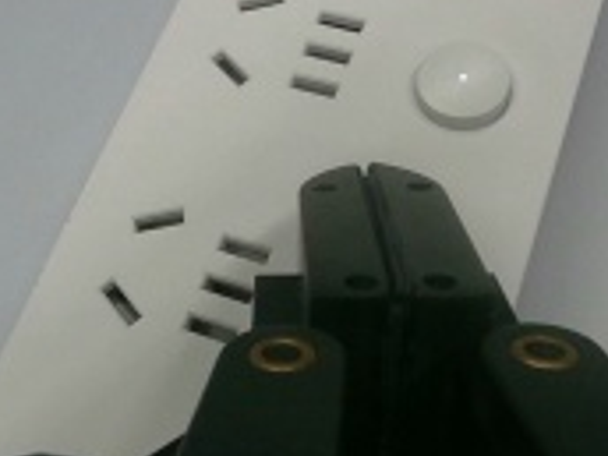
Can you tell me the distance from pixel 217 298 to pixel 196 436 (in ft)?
0.155

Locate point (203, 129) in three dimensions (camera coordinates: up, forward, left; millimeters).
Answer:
(15, 123, 16)

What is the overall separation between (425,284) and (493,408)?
0.014 m

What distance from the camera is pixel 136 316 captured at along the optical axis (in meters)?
0.110

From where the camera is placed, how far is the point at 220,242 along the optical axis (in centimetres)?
11.4

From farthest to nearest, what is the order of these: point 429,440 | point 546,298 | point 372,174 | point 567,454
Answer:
point 546,298, point 372,174, point 429,440, point 567,454

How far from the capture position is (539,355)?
76 mm

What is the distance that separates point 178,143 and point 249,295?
2.8 centimetres

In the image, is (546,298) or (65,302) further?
(546,298)

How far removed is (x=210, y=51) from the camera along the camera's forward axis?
0.128 m

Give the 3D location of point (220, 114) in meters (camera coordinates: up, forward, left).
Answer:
(0.018, 0.123, 0.013)

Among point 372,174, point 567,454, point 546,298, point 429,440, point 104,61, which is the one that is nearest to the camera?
point 567,454

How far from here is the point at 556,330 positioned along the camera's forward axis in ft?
0.256

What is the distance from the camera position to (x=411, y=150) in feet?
0.381

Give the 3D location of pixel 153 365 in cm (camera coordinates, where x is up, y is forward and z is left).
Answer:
(-2.0, 10.7, 2.1)

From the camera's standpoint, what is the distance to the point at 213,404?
67 millimetres

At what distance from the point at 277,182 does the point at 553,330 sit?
0.052 metres

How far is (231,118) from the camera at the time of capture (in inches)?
4.83

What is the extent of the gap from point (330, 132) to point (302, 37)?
19 millimetres

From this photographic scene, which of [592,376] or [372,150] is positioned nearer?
[592,376]

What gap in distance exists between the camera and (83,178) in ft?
0.515

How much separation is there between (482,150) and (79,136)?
8.7 centimetres

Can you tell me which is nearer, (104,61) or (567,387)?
(567,387)
